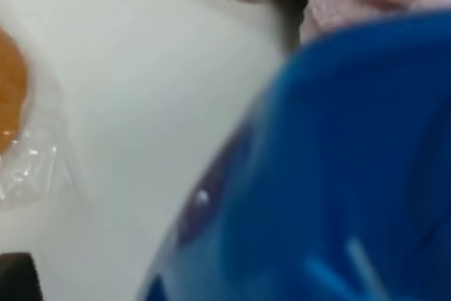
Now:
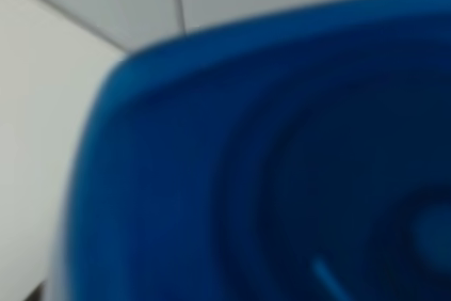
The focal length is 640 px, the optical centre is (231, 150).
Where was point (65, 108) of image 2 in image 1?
out of view
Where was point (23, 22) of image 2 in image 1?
out of view
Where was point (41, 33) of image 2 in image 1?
out of view
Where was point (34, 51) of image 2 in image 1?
out of view
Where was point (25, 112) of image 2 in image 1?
out of view
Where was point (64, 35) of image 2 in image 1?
out of view
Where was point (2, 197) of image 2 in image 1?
out of view
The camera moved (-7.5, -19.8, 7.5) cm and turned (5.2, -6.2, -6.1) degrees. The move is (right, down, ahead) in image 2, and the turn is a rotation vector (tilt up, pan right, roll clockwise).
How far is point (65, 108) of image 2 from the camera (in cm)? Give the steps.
Same point in image 1: out of view, so can't triangulate
Estimated depth ≈ 33.4 cm
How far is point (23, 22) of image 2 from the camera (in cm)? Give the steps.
Same point in image 1: out of view, so can't triangulate
Estimated depth ≈ 36.8 cm
